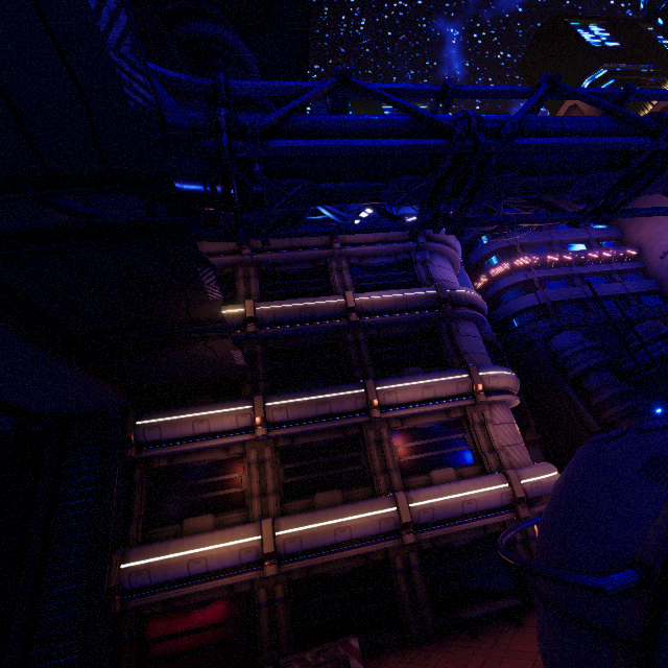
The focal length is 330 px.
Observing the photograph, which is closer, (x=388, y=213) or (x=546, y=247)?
(x=388, y=213)

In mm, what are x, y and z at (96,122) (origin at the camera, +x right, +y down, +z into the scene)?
(-3258, -2900, 4582)

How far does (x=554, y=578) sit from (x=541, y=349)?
25304 mm

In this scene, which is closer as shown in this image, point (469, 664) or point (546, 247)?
point (469, 664)

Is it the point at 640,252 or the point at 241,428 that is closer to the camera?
the point at 241,428

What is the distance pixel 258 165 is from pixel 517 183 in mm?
6004

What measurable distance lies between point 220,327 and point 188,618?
35.8 ft

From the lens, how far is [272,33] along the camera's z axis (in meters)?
39.7

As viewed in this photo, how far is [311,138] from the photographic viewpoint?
21.2 ft

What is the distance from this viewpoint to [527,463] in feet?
50.7

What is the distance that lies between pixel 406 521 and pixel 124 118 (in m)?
13.8

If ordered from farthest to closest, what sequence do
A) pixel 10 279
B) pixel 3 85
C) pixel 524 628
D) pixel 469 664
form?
pixel 524 628 > pixel 469 664 > pixel 10 279 > pixel 3 85

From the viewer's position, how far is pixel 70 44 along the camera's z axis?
3816mm

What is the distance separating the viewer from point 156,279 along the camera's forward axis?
25.1ft

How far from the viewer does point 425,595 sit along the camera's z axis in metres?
12.3

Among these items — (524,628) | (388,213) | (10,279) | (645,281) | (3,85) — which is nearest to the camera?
(3,85)

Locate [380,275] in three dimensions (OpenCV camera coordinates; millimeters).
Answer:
(2657, -3374, 19109)

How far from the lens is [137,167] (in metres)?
5.23

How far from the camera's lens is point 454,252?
2056 centimetres

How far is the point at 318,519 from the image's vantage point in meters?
12.2

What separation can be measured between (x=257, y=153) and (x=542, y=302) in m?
35.1

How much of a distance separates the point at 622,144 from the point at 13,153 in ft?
37.3

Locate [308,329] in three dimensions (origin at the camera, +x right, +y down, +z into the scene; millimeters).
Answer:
(-1237, -227, 16156)
